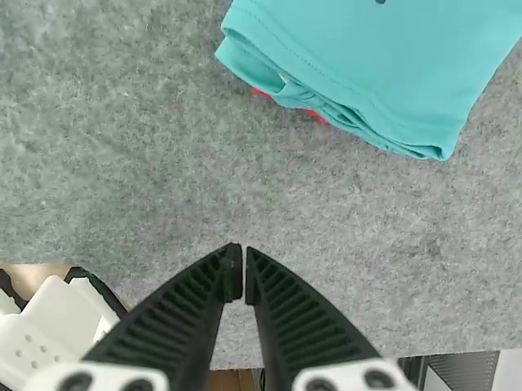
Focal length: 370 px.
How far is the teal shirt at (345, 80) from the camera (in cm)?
20.9
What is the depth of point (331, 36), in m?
0.195
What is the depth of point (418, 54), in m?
0.208
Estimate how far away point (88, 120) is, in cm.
22.0
